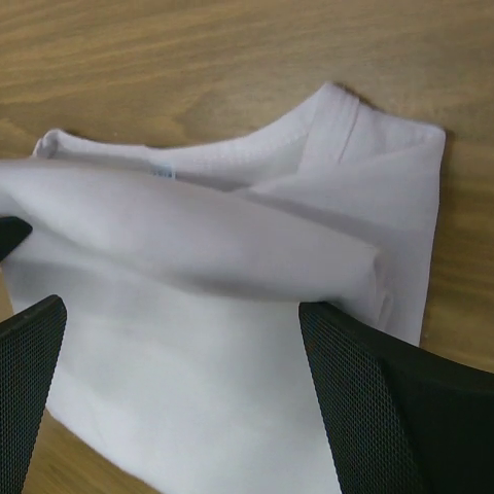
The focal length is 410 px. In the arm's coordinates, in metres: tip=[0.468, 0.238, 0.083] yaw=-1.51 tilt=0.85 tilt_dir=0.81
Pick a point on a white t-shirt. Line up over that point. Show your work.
White t-shirt: pixel (183, 254)
Where the gripper would land: (263, 259)
Error right in the image ≈ -0.002 m
Error up in the image ≈ 0.016 m
Image right, in the arm's axes = (cos(yaw), sin(yaw)) = (cos(-1.51), sin(-1.51)) = (0.061, -0.998)
Image up, in the arm's axes = (-sin(yaw), cos(yaw)) = (0.998, 0.061)
Move = error right * image right + error up * image up = -0.002 * (0.061, -0.998) + 0.016 * (0.998, 0.061) = (0.016, 0.003) m
Goal = tip + move = (0.468, 0.238) + (0.016, 0.003) = (0.484, 0.241) m
Distance to move = sqrt(0.016^2 + 0.003^2) = 0.016 m
Lined up already (within 0.02 m)? 0.016 < 0.02, so yes
